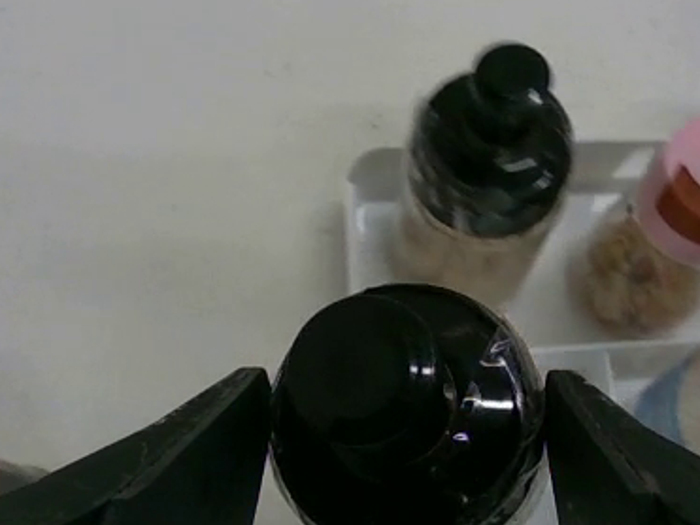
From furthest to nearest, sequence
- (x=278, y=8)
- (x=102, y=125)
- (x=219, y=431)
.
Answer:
(x=278, y=8) > (x=102, y=125) > (x=219, y=431)

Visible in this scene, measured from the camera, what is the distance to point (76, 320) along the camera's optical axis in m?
0.349

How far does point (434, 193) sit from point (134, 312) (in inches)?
6.56

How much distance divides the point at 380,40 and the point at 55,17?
0.577 feet

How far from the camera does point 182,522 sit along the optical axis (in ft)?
0.332

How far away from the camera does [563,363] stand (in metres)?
0.303

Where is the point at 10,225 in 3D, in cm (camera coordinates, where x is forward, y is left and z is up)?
(37.1, 16.1, 1.7)

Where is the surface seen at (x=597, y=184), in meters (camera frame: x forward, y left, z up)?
(0.360, -0.124, 0.039)

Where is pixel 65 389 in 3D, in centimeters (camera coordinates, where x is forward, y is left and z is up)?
(33.6, 12.5, -5.7)

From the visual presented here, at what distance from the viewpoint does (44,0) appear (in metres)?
0.427

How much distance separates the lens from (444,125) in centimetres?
25.1

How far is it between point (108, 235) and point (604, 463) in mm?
311

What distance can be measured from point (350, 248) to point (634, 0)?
24.3cm

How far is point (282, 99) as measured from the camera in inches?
15.56

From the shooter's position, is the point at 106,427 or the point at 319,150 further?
the point at 319,150

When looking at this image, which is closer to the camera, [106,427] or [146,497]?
[146,497]

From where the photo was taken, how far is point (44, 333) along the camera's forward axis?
347mm

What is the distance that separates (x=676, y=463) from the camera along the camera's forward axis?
0.088 metres

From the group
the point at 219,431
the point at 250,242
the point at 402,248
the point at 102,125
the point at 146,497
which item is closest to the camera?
the point at 146,497

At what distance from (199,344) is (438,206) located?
0.143 metres

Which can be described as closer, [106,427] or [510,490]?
[510,490]

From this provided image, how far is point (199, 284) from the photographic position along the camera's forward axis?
1.162 ft

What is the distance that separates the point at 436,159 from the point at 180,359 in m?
0.160
